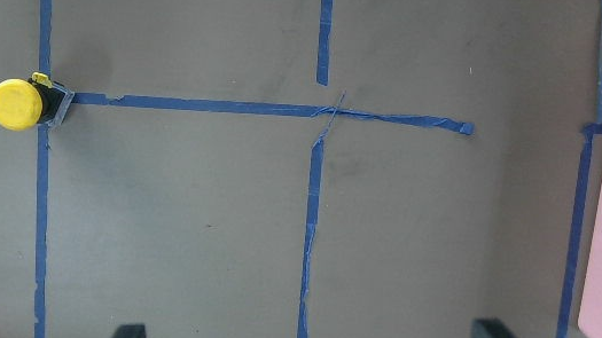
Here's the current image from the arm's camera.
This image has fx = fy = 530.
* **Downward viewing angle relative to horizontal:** 80°
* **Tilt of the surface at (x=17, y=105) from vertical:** 89°
